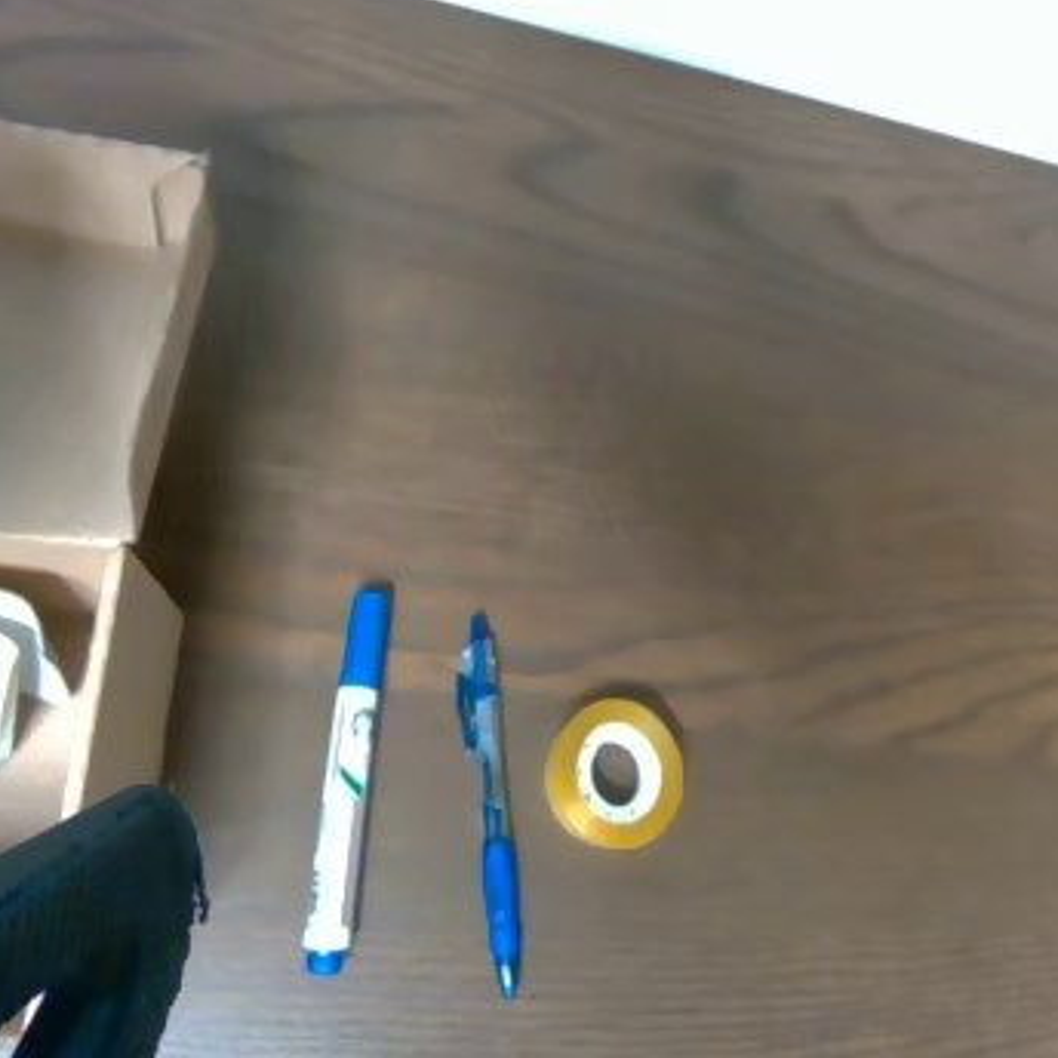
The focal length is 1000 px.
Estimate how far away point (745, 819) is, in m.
0.42
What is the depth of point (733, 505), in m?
0.47
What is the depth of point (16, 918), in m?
0.07
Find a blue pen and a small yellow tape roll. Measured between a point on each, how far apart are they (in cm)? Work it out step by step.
Blue pen: pixel (487, 804), depth ≈ 39.1 cm
Small yellow tape roll: pixel (616, 776), depth ≈ 40.8 cm
Gap in the image plane ≈ 5.0 cm
Depth gap = 40.8 - 39.1 = 1.7 cm
Straight-line distance = √(gap in the image plane² + depth gap²) = √(5.0² + 1.7²) = 5.3 cm
